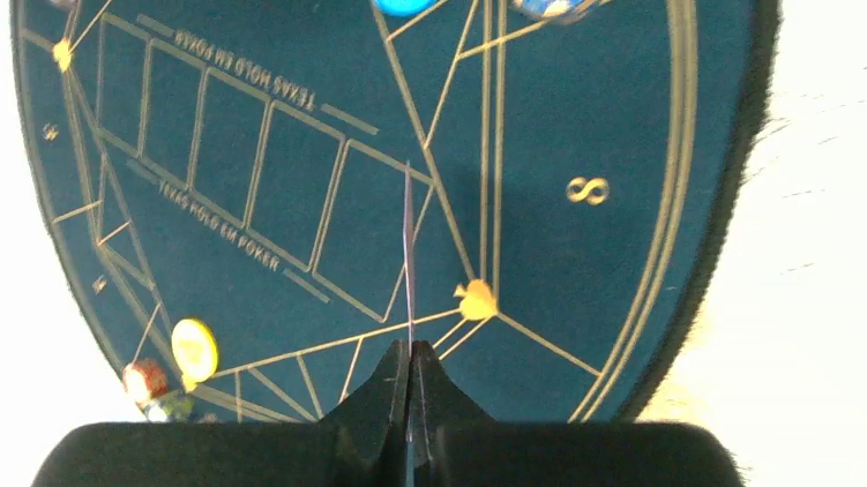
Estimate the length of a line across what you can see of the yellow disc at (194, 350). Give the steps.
Physical size ~ 5.1 cm
Edges: (181, 320), (207, 378)
Size in pixels = sqrt((207 - 181)**2 + (378 - 320)**2) = 64 px
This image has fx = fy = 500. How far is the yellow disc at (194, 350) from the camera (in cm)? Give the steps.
Distance = focal length * physical size / size in pixels = 500 * 5.1 / 64 = 39.8 cm
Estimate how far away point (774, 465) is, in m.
0.210
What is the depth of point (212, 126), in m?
0.335
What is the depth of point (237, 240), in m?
0.348
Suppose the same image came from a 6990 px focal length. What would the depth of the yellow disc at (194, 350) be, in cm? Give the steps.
Distance = focal length * physical size / size in pixels = 6990 * 5.1 / 64 = 557.0 cm
